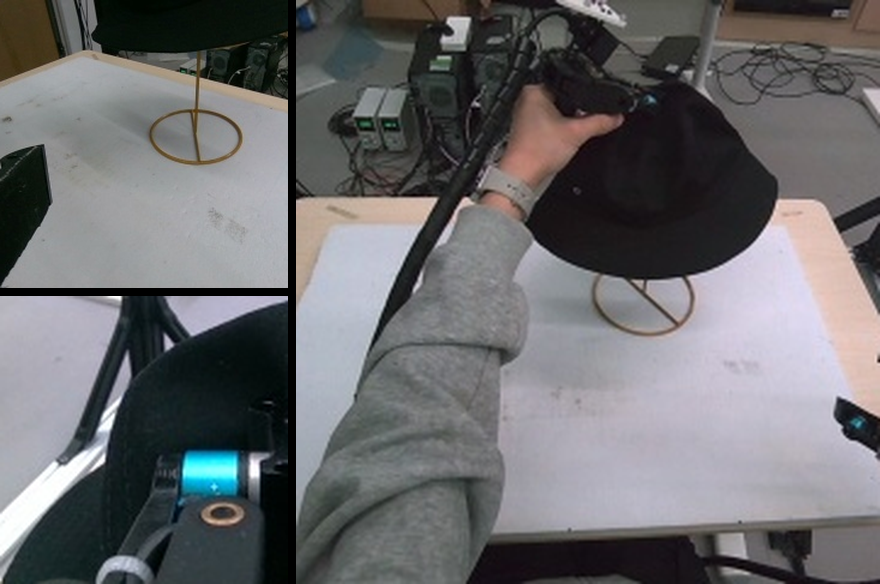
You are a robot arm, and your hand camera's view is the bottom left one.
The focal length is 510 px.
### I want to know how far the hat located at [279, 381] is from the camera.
Approximately 10.2 centimeters

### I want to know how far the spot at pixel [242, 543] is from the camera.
Approximately 6.6 centimeters

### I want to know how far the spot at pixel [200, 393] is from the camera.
Approximately 10.8 centimeters

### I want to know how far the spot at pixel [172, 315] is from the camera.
Approximately 139.3 centimeters

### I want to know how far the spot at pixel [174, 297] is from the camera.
Approximately 197.8 centimeters

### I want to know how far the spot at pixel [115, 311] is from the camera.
Approximately 190.8 centimeters

